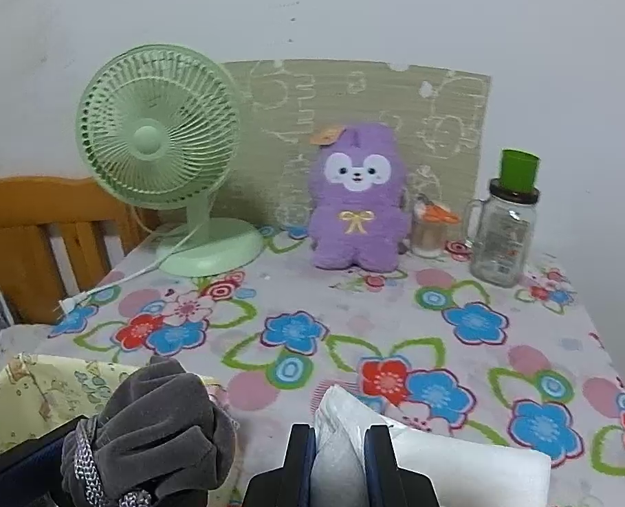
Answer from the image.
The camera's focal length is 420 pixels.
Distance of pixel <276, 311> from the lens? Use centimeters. I'd say 50.6cm.
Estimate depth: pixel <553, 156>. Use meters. Roughly 0.595m.
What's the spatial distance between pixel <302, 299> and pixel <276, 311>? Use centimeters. Roughly 4.0cm.
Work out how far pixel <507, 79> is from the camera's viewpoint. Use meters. Maybe 0.562m.
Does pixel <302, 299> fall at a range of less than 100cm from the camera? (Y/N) Y
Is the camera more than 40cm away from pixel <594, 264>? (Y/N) Y
